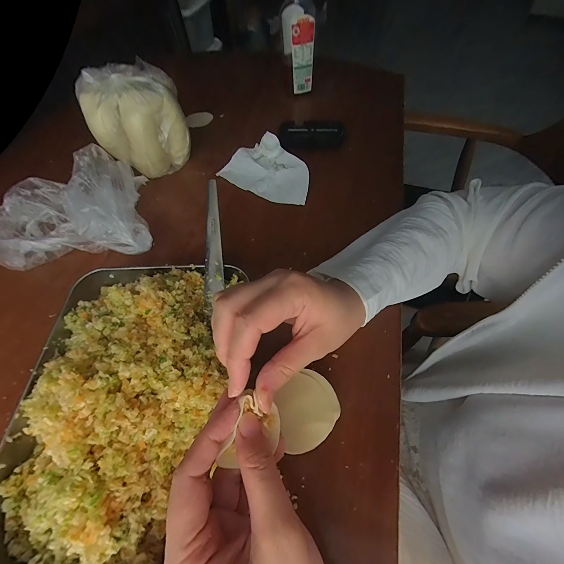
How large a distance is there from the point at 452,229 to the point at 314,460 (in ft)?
0.88

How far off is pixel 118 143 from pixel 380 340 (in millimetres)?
468

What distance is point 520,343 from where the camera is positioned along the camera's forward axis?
0.27m

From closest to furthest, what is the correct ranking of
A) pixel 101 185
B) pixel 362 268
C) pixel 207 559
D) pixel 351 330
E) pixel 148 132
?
pixel 207 559 < pixel 351 330 < pixel 362 268 < pixel 101 185 < pixel 148 132

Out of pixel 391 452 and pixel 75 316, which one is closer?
pixel 391 452

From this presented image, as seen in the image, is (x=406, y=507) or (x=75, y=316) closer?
(x=75, y=316)

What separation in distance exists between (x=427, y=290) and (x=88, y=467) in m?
0.34

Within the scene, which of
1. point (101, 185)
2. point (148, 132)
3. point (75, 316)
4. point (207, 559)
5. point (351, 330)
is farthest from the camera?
point (148, 132)

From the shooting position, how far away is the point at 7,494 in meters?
0.22

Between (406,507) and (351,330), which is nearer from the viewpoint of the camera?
(351,330)

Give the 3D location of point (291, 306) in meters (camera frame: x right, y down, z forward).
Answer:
(0.006, 0.016, 0.179)

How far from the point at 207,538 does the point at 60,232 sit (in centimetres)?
38.4

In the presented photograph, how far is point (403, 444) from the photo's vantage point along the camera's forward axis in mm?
416

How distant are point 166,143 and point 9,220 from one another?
0.25 metres

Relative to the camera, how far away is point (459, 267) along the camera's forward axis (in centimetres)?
32.8

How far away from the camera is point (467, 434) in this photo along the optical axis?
0.28 meters

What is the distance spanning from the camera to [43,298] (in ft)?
1.20

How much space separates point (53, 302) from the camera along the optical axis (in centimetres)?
36.1

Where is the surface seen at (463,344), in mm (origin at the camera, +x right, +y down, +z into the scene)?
(221, 77, 334)

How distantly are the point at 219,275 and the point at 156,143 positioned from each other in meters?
0.27

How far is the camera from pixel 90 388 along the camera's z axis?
205mm

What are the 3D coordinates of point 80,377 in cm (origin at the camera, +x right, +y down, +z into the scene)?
(-15.5, 7.4, 21.1)

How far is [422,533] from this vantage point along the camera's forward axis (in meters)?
0.33
